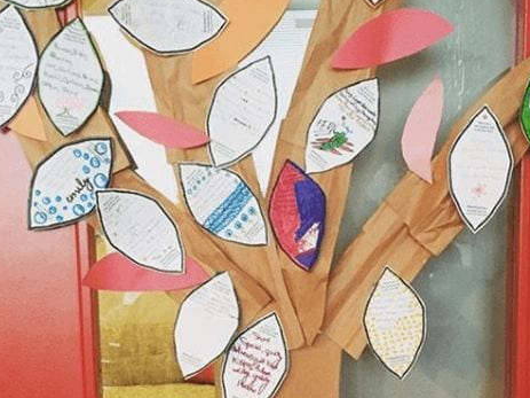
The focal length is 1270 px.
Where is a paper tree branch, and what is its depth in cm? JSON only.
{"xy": [418, 215], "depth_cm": 177.0}
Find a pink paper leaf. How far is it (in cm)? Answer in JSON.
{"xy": [390, 38], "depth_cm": 173.2}
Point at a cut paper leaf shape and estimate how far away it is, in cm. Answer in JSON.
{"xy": [480, 169], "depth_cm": 176.5}
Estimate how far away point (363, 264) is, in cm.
177.0
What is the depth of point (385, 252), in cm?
177.4
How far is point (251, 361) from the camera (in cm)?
175.2
